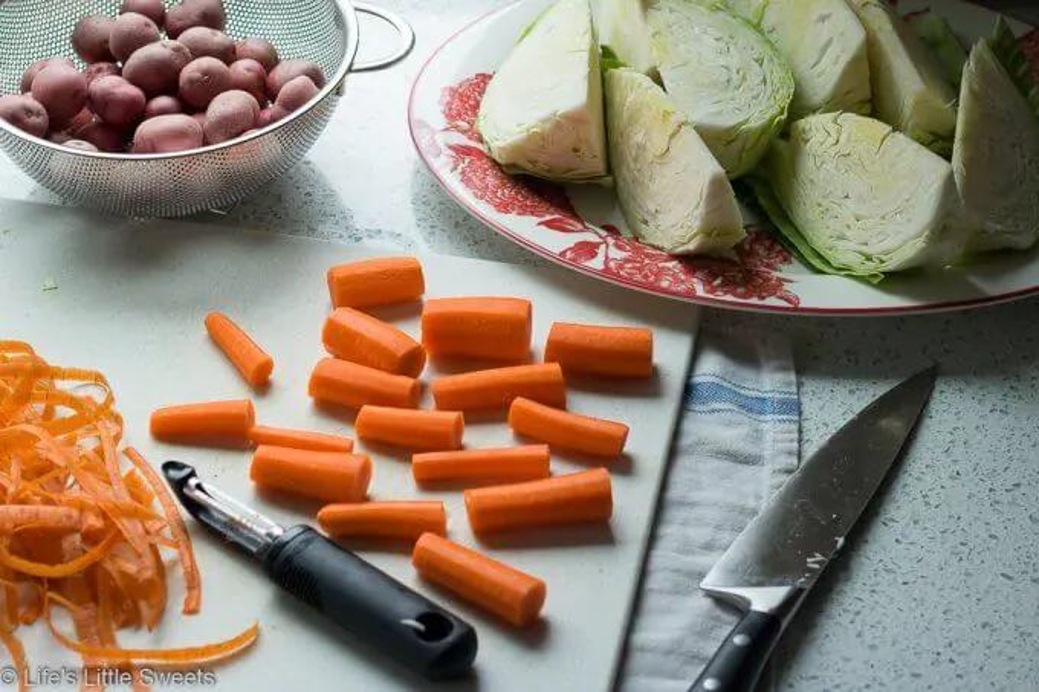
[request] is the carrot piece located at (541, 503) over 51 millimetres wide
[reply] no
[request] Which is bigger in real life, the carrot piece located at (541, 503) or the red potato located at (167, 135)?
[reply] the carrot piece
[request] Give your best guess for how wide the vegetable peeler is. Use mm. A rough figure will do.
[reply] 31 millimetres
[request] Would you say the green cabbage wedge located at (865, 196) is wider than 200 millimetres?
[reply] no
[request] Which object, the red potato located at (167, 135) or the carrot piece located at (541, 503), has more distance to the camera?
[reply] the red potato
